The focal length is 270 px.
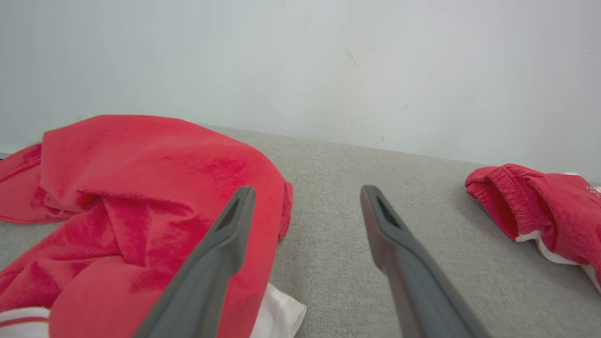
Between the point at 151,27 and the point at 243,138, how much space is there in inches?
13.01

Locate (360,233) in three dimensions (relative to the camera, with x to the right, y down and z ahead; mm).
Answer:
(47, 51, 211)

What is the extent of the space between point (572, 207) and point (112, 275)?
0.947ft

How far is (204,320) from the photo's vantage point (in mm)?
64

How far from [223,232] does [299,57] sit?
49.6cm

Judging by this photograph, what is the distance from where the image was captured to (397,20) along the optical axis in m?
0.49

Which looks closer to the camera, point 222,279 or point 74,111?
point 222,279

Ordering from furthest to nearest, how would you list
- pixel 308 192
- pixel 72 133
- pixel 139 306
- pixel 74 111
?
pixel 74 111 > pixel 308 192 > pixel 72 133 > pixel 139 306

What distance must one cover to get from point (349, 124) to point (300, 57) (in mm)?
189

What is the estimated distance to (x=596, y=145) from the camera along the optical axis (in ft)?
2.29

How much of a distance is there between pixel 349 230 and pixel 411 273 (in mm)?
146

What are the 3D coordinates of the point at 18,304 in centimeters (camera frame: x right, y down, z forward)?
(-11.0, 5.3, 9.9)

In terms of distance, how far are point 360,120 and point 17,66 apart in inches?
27.88

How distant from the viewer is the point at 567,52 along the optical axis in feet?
1.75

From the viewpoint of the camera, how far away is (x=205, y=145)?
7.11 inches

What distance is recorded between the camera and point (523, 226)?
0.695 feet

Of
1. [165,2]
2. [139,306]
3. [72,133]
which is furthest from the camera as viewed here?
[165,2]

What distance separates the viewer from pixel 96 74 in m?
0.50

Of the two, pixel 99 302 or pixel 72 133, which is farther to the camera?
pixel 72 133

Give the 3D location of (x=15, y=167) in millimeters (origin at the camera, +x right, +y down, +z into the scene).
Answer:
(-224, -1, 199)

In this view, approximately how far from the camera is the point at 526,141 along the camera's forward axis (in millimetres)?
669

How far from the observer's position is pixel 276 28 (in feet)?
1.58

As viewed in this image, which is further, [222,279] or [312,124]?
[312,124]
